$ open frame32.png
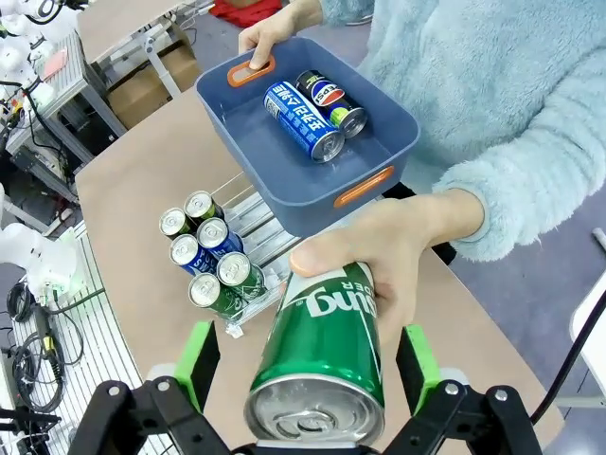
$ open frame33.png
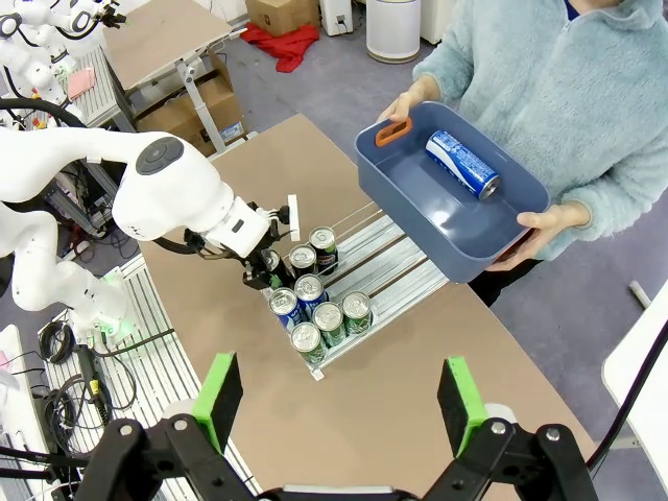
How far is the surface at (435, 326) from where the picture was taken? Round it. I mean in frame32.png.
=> In camera coordinates, the surface at (435, 326) has a depth of 21in.
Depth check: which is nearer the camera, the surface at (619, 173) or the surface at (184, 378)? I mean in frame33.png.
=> Of the two, the surface at (619, 173) and the surface at (184, 378), the one nearest the camera is the surface at (619, 173).
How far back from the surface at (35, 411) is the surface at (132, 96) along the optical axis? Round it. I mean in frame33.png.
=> Along the optical axis, the surface at (132, 96) is offset behind the surface at (35, 411) by 54in.
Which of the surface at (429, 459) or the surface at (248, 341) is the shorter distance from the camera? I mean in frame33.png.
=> When the surface at (429, 459) and the surface at (248, 341) are compared by distance to the camera, the closer is the surface at (429, 459).
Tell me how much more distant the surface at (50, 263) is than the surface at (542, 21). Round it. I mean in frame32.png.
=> The surface at (50, 263) is more remote from the camera than the surface at (542, 21) by 20in.
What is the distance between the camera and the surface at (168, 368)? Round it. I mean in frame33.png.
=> Seen from the camera, the surface at (168, 368) lies at a depth of 36in.
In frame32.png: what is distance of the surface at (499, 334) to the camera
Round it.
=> The estimated depth of the surface at (499, 334) from the camera is 20in.
